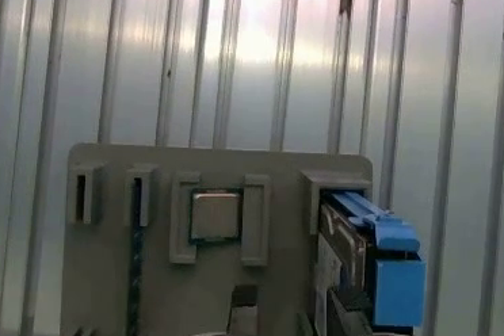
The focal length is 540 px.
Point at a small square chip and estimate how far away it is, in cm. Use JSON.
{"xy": [214, 214], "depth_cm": 35.6}
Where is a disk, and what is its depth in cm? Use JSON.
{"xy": [370, 262], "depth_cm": 22.0}
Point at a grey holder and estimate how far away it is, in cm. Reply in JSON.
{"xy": [107, 286], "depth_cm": 36.0}
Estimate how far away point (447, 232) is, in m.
0.381
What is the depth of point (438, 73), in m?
0.383
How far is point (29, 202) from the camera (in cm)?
36.8
